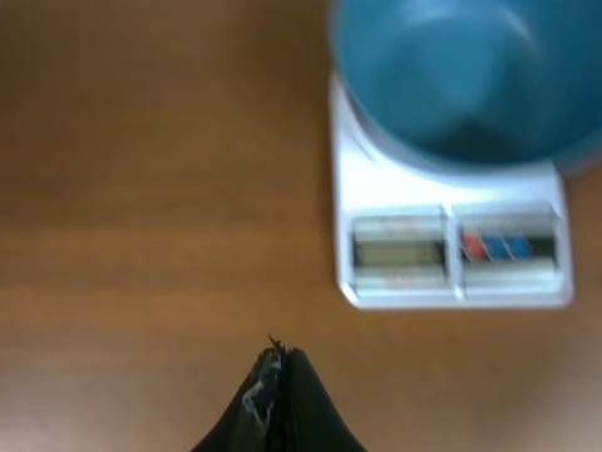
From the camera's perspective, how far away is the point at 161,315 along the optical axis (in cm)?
29.7

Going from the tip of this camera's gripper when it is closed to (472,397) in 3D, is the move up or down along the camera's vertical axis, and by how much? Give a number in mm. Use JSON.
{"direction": "down", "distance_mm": 82}

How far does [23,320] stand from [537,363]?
373 mm

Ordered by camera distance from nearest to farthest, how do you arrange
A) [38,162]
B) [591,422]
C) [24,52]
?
[591,422] < [38,162] < [24,52]

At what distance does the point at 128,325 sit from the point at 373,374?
0.180 m

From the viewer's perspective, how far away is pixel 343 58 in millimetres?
228

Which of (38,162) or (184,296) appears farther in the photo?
(38,162)

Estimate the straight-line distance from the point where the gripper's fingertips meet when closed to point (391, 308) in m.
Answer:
0.210

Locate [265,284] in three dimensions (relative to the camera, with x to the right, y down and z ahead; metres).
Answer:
(-0.026, 0.043, 0.299)

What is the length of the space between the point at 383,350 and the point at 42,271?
0.863 feet

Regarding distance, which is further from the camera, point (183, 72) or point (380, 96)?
point (183, 72)

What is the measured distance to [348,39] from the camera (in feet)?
0.796

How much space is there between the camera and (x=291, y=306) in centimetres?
29.5

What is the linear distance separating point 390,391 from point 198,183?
0.207 meters

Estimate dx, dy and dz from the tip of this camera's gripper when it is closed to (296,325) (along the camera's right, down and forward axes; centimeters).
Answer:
(0.0, 3.7, 19.7)

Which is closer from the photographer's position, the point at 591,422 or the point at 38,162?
the point at 591,422

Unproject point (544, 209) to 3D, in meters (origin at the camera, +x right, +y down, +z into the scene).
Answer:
(0.167, -0.012, 0.280)

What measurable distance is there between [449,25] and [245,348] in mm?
270

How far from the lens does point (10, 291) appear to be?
0.305m

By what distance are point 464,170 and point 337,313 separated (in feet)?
0.443

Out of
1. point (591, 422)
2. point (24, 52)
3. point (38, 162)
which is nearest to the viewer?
point (591, 422)

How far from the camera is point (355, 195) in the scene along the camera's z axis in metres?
0.287

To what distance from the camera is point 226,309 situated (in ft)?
0.971

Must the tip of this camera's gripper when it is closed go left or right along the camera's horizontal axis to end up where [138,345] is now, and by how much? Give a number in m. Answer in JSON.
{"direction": "left", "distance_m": 0.115}

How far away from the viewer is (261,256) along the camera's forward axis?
0.994 ft

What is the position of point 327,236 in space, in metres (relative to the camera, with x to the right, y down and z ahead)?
(0.020, 0.008, 0.304)

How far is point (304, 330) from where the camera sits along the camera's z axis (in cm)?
29.1
